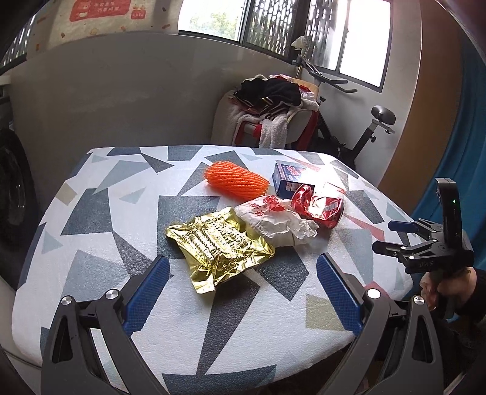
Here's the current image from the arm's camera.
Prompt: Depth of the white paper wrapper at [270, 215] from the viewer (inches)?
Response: 11.5 inches

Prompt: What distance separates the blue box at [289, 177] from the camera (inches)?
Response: 15.7 inches

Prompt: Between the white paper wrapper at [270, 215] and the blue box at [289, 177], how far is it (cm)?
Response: 14.4 centimeters

